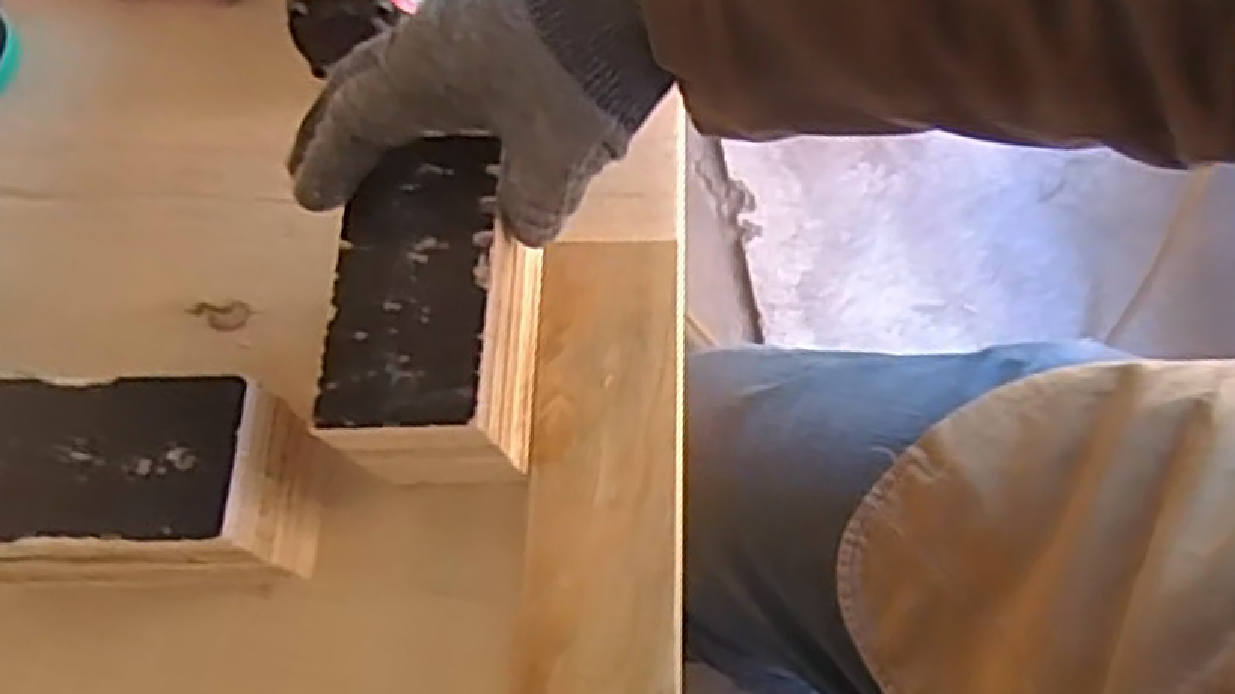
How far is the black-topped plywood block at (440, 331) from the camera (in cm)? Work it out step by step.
Edge pixels: (438, 140), (418, 482)
Actual span ≈ 13.7 cm
Span in pixels = √((438 - 418)² + (482 - 140)²) = 343 px
Focal length ≈ 1100 px
Depth = focal length · actual span / span in pixels = 1100 · 13.7 / 343 = 43.9 cm
